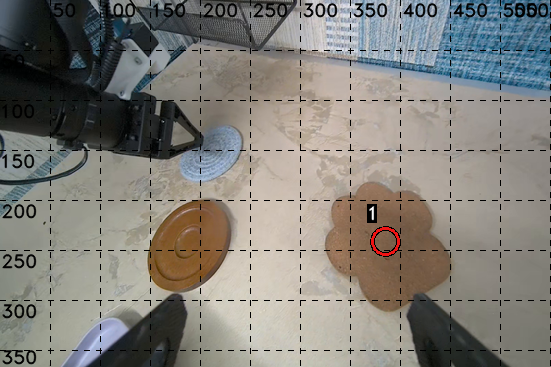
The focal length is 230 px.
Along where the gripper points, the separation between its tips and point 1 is 12.6 cm.
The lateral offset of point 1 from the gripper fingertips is 9.5 cm right.
